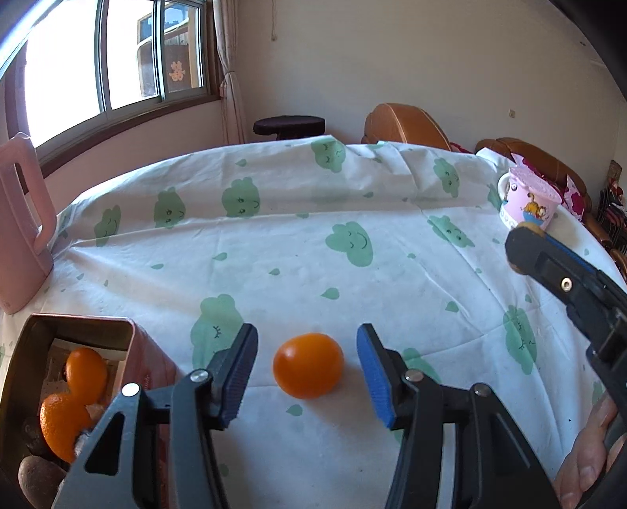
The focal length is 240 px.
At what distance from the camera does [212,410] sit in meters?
0.058

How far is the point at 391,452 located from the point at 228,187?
0.933ft

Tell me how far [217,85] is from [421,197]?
2.173m

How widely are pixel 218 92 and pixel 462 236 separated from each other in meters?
2.239

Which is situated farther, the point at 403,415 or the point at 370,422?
the point at 370,422

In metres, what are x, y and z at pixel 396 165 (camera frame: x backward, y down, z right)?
(-0.292, -0.119, 0.110)

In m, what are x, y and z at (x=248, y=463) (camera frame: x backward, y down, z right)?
(-0.086, 0.107, -0.033)

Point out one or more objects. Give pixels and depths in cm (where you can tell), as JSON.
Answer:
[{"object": "brown box", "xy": [76, 323]}, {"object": "cloud-print tablecloth", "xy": [313, 251], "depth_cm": 21.8}, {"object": "orange", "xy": [307, 364], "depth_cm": 10.9}]

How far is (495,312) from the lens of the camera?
0.521 ft

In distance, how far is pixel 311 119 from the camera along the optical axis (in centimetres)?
177.3

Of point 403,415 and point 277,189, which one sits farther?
point 277,189

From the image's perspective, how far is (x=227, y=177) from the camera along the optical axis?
26.1cm

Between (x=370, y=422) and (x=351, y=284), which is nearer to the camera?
(x=370, y=422)

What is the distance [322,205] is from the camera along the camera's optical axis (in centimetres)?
27.2

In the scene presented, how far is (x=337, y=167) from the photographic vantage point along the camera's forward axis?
28.4 cm

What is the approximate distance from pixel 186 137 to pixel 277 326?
1.799 m

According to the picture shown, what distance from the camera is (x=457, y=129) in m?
1.906

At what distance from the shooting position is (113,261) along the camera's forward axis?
19.5 cm
